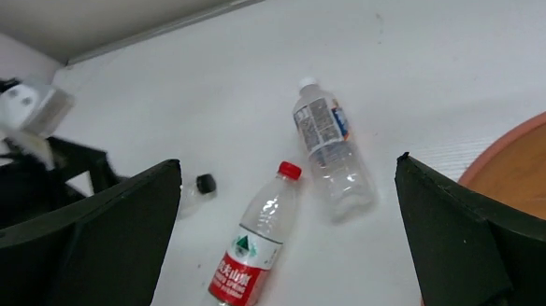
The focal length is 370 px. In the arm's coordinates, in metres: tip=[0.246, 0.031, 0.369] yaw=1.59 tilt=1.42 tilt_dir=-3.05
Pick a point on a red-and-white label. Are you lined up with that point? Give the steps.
Red-and-white label: at (246, 264)
Going straight down, the gripper lands at: (417, 271)
Gap right in the image ≈ -0.192 m
Gap up in the image ≈ 0.012 m
Image right, in the arm's axes = (cos(yaw), sin(yaw)) = (cos(1.59), sin(1.59)) = (-0.019, 1.000)
Image up, in the arm's axes = (-sin(yaw), cos(yaw)) = (-1.000, -0.019)
Move = gap right × image right + gap up × image up = -0.192 × (-0.019, 1.000) + 0.012 × (-1.000, -0.019) = (-0.008, -0.192) m
Target = tip + move = (0.246, 0.031) + (-0.008, -0.192) = (0.238, -0.161) m
Distance to move = √((-0.008)² + (-0.192)²) = 0.192 m
Lined up (within 0.02 m)? 0.192 ≥ 0.02, so no
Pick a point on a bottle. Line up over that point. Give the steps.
Bottle: at (229, 301)
Going straight down, the gripper lands at: (417, 271)
Gap right in the image ≈ -0.215 m
Gap up in the image ≈ -0.029 m
Image right, in the arm's axes = (cos(yaw), sin(yaw)) = (cos(1.59), sin(1.59)) = (-0.019, 1.000)
Image up, in the arm's axes = (-sin(yaw), cos(yaw)) = (-1.000, -0.019)
Move = gap right × image right + gap up × image up = -0.215 × (-0.019, 1.000) + (-0.029) × (-1.000, -0.019) = (0.033, -0.214) m
Target = tip + move = (0.246, 0.031) + (0.033, -0.214) = (0.279, -0.183) m
Distance to move = √(0.033² + (-0.214)²) = 0.217 m
Lined up already (within 0.02 m)? 0.217 ≥ 0.02, so no
